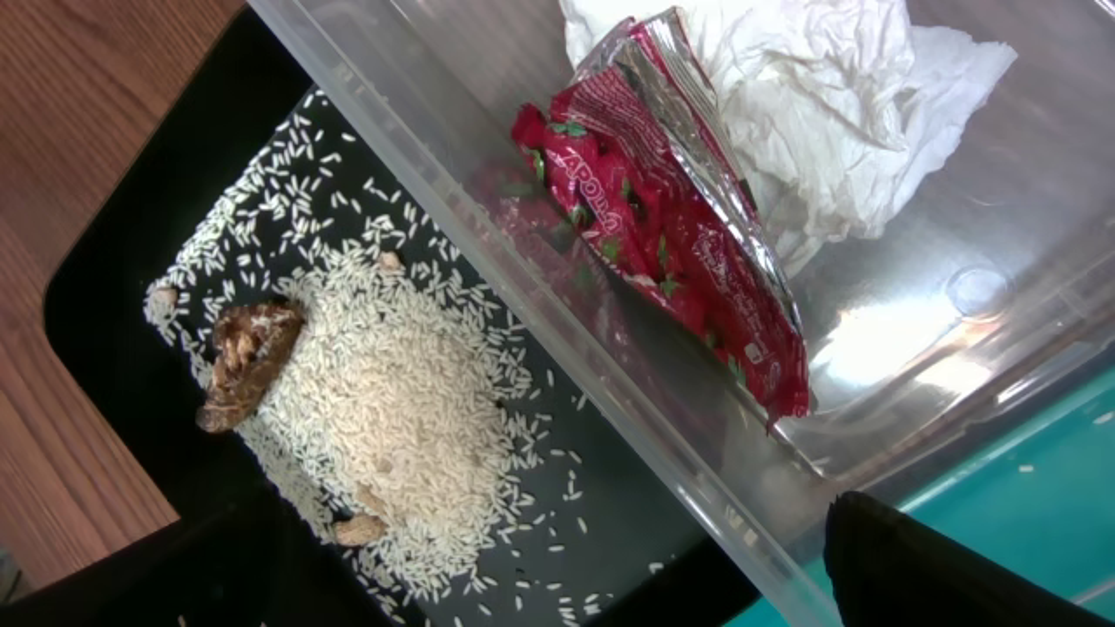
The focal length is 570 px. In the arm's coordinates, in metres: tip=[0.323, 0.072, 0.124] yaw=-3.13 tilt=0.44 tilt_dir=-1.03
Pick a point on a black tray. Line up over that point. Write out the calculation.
Black tray: at (250, 84)
Spot straight below the gripper: (633, 379)
Gap right in the picture ≈ -0.154 m
Gap up in the picture ≈ 0.116 m
Picture right, in the arm's axes = (cos(yaw), sin(yaw)) = (cos(-3.13), sin(-3.13)) = (-1.000, -0.012)
Picture up, in the arm's axes = (-sin(yaw), cos(yaw)) = (0.012, -1.000)
Move = gap right × picture right + gap up × picture up = -0.154 × (-1.000, -0.012) + 0.116 × (0.012, -1.000) = (0.155, -0.114) m
New position = tip + move = (0.323, 0.072) + (0.155, -0.114) = (0.478, -0.042) m
Length of the move = √(0.155² + (-0.114)²) = 0.192 m
Already lined up (within 0.02 m)? 0.192 ≥ 0.02, so no
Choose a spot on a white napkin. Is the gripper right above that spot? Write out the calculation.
White napkin: at (854, 89)
Spot straight below the gripper: (633, 379)
Gap right in the picture ≈ 0.066 m
Gap up in the picture ≈ 0.094 m
Picture right, in the arm's axes = (cos(yaw), sin(yaw)) = (cos(-3.13), sin(-3.13)) = (-1.000, -0.012)
Picture up, in the arm's axes = (-sin(yaw), cos(yaw)) = (0.012, -1.000)
Move = gap right × picture right + gap up × picture up = 0.066 × (-1.000, -0.012) + 0.094 × (0.012, -1.000) = (-0.065, -0.095) m
New position = tip + move = (0.323, 0.072) + (-0.065, -0.095) = (0.258, -0.023) m
Length of the move = √((-0.065)² + (-0.095)²) = 0.115 m
Lined up (within 0.02 m)? 0.115 ≥ 0.02, so no
